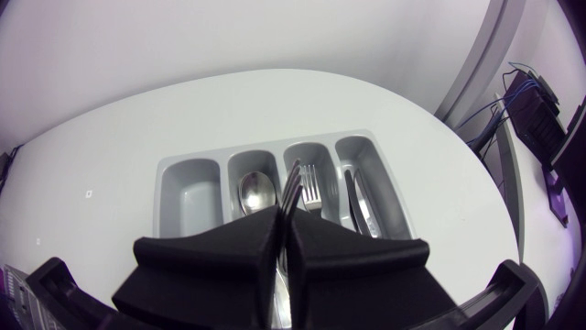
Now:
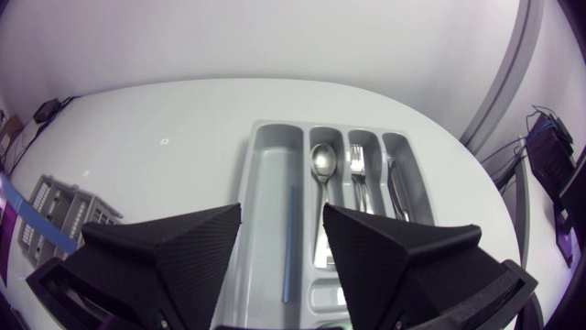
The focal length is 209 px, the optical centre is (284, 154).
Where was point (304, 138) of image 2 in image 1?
[221, 174]
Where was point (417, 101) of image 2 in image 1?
[378, 72]
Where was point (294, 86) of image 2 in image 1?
[220, 85]
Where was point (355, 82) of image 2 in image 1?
[298, 63]
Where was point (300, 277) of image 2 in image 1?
out of view
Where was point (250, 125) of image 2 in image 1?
[168, 154]
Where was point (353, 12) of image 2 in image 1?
out of view
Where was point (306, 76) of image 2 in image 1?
[235, 68]
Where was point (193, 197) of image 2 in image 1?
[124, 264]
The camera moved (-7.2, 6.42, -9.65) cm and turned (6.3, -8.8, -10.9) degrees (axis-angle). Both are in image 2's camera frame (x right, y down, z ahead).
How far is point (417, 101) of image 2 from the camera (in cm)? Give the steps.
In image 1: (378, 72)
Lens distortion: too large to triangulate
Depth ~ 60.0 cm
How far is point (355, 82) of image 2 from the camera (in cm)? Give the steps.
In image 1: (298, 63)
Lens distortion: too large to triangulate
Depth ~ 58.0 cm
